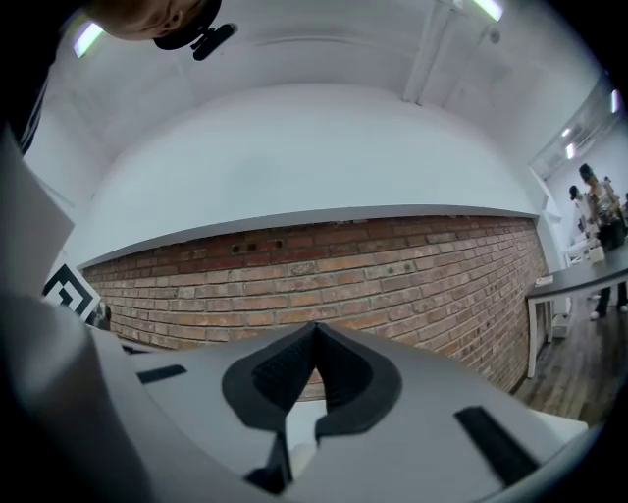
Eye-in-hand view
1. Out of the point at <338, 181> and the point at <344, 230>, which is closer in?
The point at <338, 181>.
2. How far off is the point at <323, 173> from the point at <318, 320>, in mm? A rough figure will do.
584 mm.
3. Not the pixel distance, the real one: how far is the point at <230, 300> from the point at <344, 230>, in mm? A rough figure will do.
569 mm.
